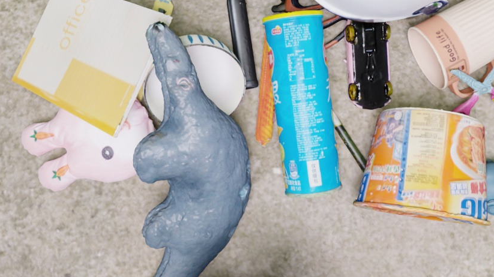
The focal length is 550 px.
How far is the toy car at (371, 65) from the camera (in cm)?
68.1
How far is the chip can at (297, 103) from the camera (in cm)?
64.5
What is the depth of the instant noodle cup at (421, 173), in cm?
62.3
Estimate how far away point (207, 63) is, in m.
0.619
